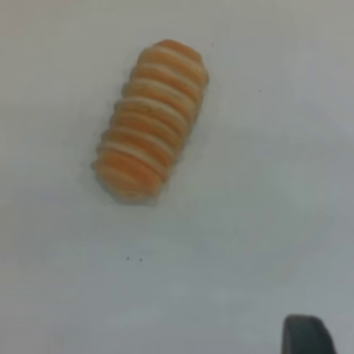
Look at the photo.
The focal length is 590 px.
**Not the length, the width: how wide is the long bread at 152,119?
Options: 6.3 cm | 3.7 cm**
6.3 cm

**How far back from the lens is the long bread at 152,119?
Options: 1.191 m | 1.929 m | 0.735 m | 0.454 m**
0.454 m

